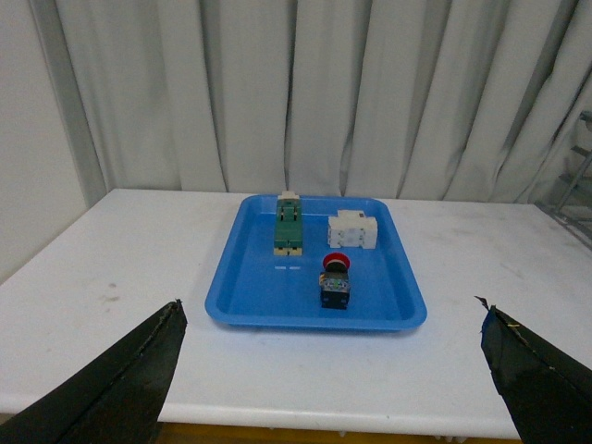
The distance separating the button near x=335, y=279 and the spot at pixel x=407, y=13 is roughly 40.9 centimetres.
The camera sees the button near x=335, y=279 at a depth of 47.2 centimetres.
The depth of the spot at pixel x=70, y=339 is 42.0 centimetres.
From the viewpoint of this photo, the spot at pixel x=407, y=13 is 54.5 centimetres away.
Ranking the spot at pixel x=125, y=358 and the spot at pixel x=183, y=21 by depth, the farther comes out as the spot at pixel x=183, y=21.
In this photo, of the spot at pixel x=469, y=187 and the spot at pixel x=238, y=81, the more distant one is the spot at pixel x=469, y=187.
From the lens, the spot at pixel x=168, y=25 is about 56.8 centimetres away.
